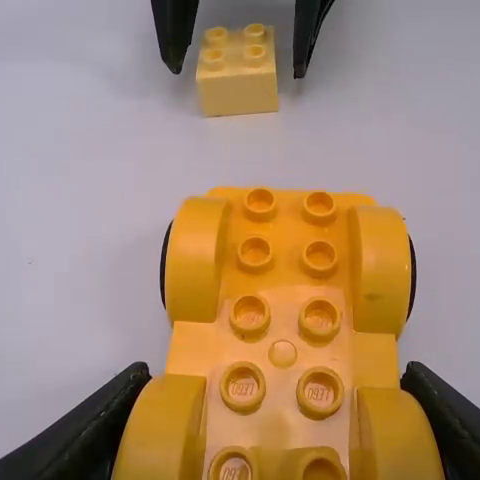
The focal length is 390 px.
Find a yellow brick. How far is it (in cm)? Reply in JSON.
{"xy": [236, 79], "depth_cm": 15.6}
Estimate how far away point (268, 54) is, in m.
0.16
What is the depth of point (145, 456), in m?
0.06
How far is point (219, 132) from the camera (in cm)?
16.6
